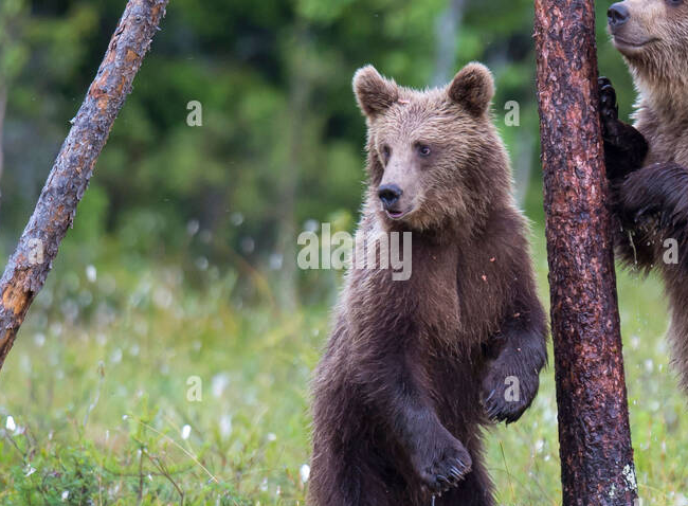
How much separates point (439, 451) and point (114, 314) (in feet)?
37.2

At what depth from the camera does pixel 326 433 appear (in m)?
11.8

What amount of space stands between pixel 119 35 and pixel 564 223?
1972 mm

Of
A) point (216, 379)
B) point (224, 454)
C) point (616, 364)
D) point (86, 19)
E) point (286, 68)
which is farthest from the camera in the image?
point (286, 68)

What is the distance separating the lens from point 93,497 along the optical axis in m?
13.2

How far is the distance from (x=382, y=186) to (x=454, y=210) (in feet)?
2.34

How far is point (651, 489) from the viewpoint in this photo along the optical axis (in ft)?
43.7

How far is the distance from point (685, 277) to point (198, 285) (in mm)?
20299

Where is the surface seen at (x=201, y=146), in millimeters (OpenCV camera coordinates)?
(-1825, -1363, 36661)

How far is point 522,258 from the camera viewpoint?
11717 millimetres

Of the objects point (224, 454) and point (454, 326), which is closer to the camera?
point (454, 326)

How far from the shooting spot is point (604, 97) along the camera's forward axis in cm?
1149

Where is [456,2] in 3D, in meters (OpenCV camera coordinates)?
(1.31, -2.91, 33.30)

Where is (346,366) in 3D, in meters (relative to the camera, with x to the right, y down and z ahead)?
(0.01, 0.46, 11.65)

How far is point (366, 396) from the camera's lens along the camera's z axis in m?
11.3

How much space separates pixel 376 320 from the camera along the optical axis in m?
11.4

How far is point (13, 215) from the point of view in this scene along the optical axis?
32.9 m

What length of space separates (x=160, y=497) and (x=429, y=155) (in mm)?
2810

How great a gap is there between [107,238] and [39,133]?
2912 mm

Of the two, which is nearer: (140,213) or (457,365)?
(457,365)

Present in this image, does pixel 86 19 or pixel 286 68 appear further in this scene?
pixel 286 68

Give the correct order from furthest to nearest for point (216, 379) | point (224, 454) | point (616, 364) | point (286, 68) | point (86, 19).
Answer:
point (286, 68)
point (86, 19)
point (216, 379)
point (224, 454)
point (616, 364)

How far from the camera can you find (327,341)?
12.5 metres
